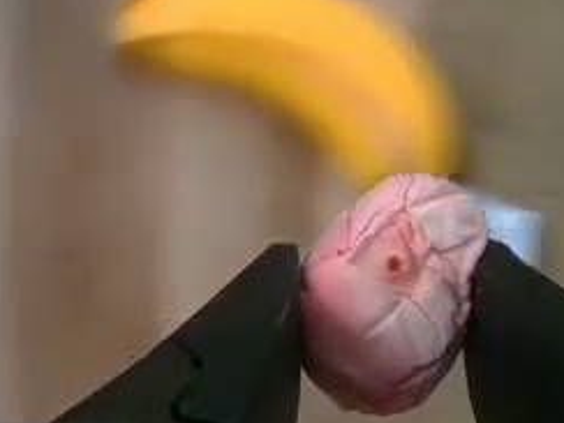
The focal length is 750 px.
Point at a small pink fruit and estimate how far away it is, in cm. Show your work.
Location: (387, 292)
Endpoints: (354, 411), (417, 174)
Apparent span = √((417 − 354)² + (411 − 174)²) = 245 px
Real span ≈ 3.3 cm
Distance = focal length × real span ÷ apparent span = 750 × 3.3 ÷ 245 = 10.1 cm
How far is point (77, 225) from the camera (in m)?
0.20
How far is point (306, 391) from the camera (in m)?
0.21
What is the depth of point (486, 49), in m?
0.24
